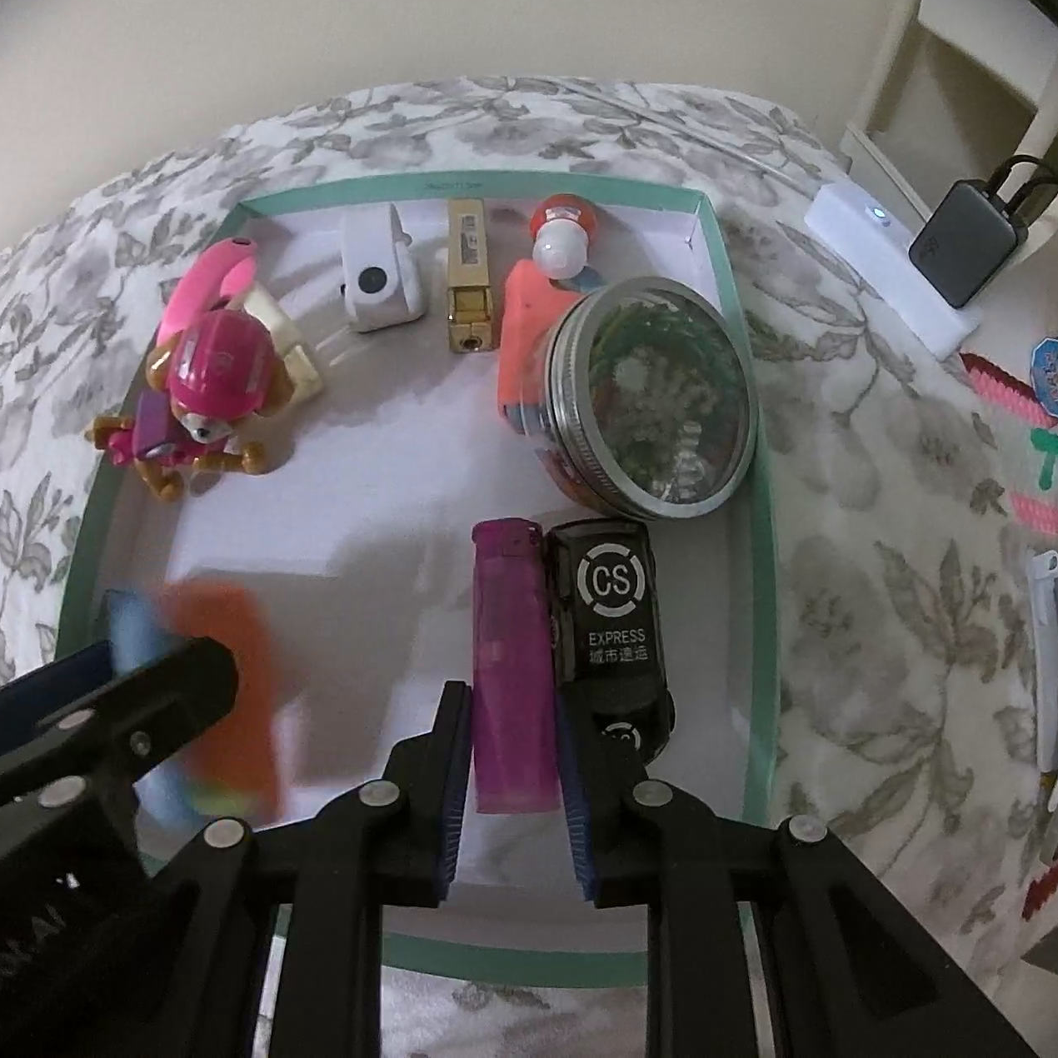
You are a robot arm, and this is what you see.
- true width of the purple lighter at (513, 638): 19 millimetres
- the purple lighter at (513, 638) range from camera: 126 millimetres
